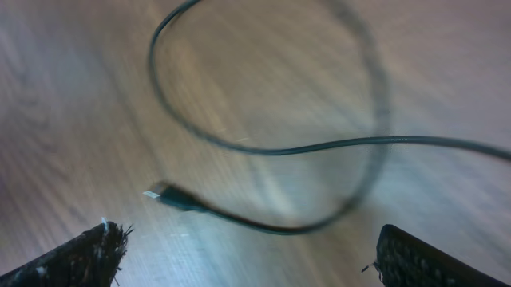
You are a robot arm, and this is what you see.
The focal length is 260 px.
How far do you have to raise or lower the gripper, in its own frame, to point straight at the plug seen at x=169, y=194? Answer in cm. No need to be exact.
Down 6 centimetres.

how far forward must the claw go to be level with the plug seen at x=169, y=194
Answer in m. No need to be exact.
0.10 metres.

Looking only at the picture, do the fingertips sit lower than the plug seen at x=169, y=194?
Yes.

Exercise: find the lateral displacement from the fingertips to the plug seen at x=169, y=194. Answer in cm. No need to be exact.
Left 7 centimetres.

